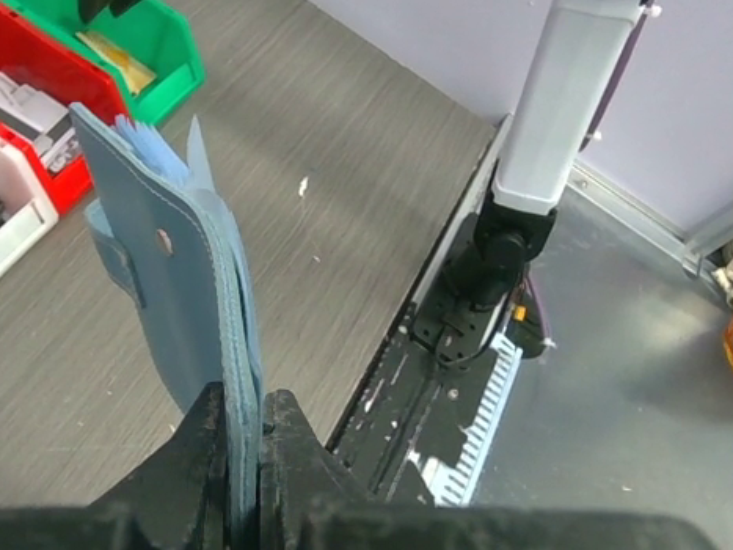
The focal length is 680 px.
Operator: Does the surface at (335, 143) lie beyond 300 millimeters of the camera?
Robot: Yes
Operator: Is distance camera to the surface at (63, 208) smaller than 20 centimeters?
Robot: No
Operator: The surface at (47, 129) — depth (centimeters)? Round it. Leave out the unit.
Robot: 59
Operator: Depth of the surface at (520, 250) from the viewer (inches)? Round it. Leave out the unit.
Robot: 25
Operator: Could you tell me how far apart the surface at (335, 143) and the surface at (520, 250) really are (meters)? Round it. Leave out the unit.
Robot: 0.26
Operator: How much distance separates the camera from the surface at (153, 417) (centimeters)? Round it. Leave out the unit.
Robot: 52
